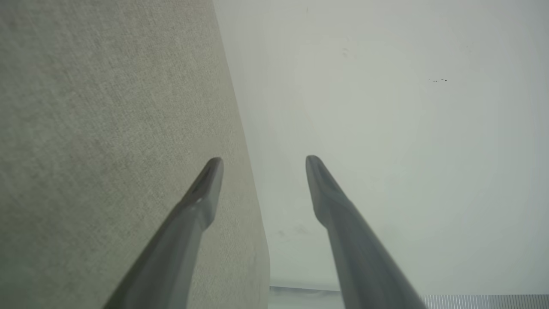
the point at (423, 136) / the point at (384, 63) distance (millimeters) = 267
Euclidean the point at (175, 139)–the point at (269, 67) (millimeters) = 446
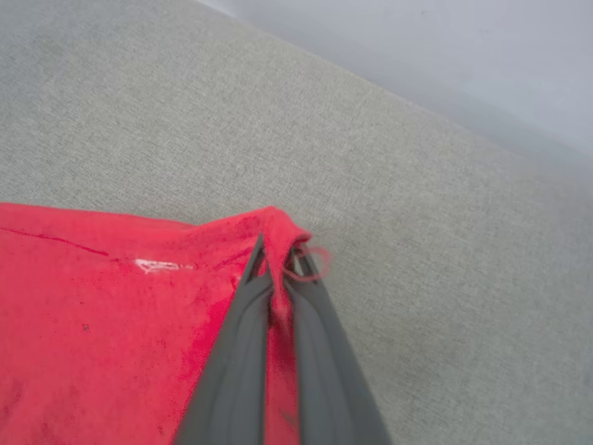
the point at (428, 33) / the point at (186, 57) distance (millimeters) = 294
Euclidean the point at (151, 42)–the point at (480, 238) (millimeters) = 344
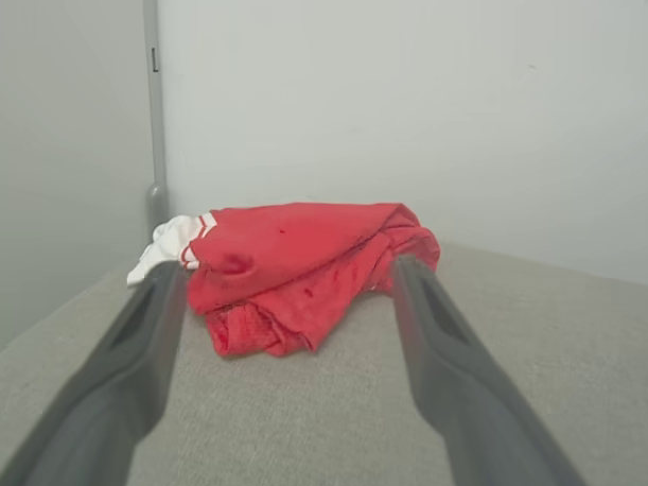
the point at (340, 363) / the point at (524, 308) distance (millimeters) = 161
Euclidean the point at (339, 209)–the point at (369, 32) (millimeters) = 354
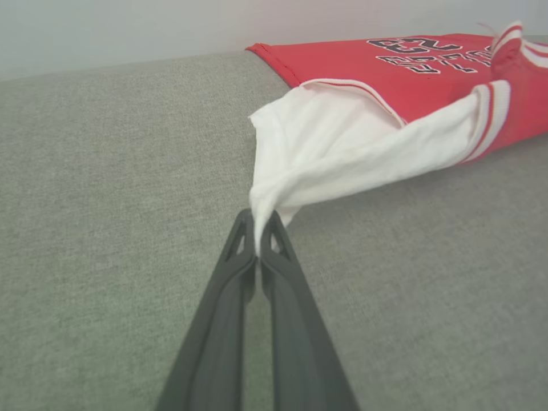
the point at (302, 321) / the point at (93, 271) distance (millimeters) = 126
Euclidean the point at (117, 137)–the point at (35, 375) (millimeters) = 149
